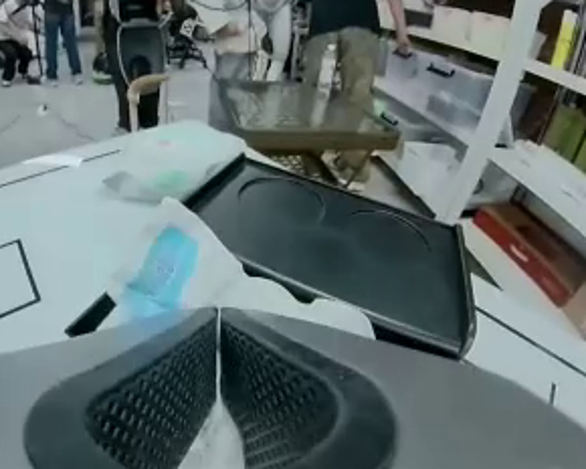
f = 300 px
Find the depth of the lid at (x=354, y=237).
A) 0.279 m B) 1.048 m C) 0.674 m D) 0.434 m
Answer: A) 0.279 m
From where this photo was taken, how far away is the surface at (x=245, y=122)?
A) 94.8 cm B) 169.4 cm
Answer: A) 94.8 cm
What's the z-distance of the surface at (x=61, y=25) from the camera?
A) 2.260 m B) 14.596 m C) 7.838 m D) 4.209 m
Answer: A) 2.260 m
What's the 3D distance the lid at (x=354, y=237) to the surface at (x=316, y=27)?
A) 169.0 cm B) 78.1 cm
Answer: A) 169.0 cm
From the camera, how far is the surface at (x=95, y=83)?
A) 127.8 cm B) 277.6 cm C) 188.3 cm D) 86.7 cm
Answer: B) 277.6 cm
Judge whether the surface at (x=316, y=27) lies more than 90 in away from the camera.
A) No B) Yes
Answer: A) No
